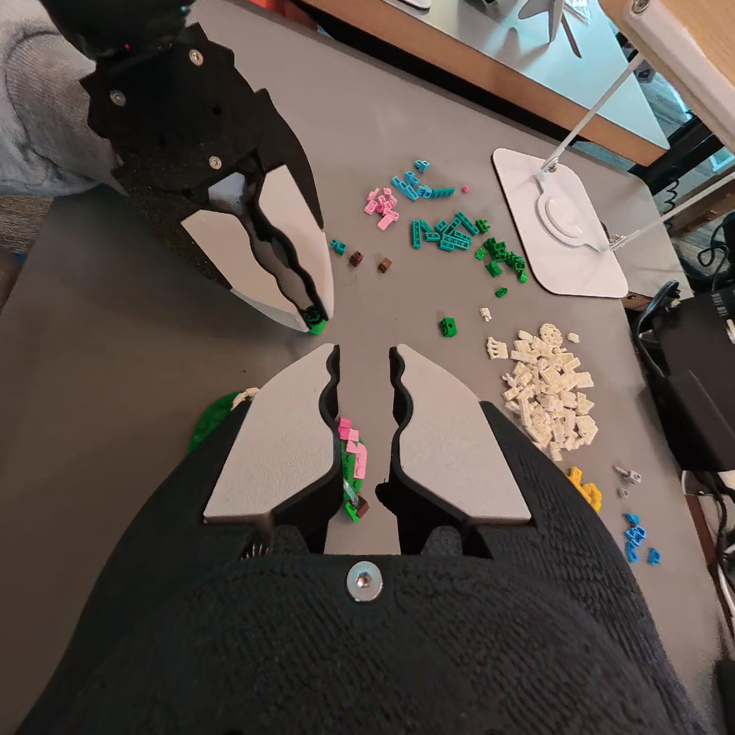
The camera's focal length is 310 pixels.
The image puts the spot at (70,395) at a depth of 179 millimetres.
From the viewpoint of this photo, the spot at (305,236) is 187 millimetres away.
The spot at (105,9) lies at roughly 81 millimetres from the camera.
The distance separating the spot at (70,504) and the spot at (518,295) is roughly 399 millimetres.
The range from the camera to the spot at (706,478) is 336 millimetres.
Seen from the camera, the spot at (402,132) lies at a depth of 365 millimetres.
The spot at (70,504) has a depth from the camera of 164 millimetres.
